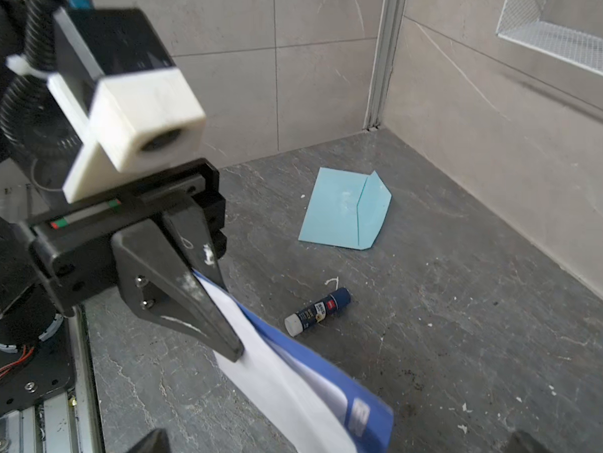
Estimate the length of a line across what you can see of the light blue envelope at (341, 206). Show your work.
Actual size ≈ 14.9 cm
Endpoints: (311, 197), (383, 220)
Size in the image = √((383 − 311)² + (220 − 197)²) = 76 px
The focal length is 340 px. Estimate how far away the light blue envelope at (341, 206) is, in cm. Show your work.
Depth = focal length × actual size / size in the image = 340 × 14.9 / 76 = 66.7 cm
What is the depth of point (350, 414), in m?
0.15
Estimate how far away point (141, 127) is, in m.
0.12
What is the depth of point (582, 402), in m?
0.44
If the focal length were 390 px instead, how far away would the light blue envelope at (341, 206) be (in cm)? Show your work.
Depth = focal length × actual size / size in the image = 390 × 14.9 / 76 = 76.5 cm
